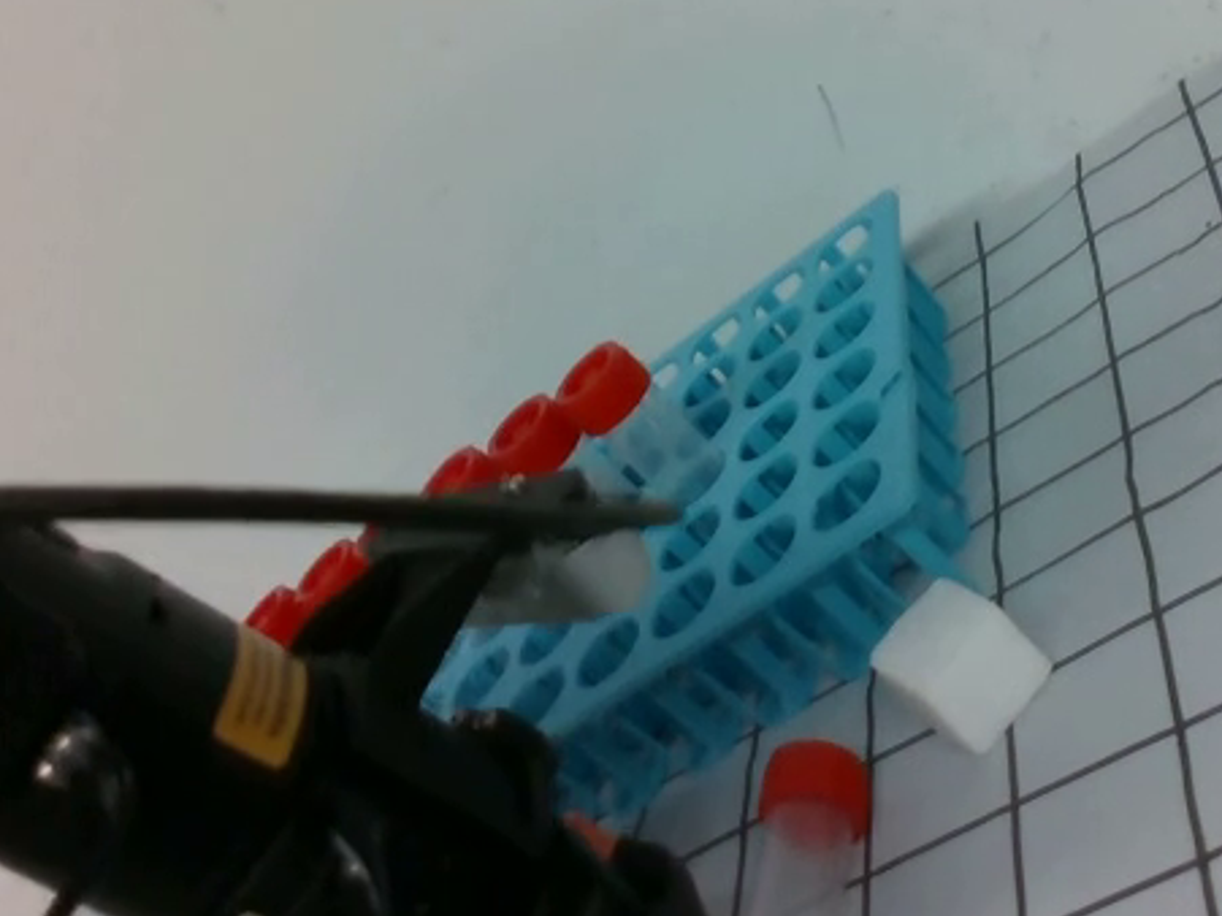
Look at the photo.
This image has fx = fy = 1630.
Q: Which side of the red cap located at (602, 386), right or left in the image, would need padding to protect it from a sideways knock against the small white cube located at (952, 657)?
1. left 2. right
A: 2
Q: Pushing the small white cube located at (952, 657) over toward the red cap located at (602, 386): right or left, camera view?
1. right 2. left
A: 2
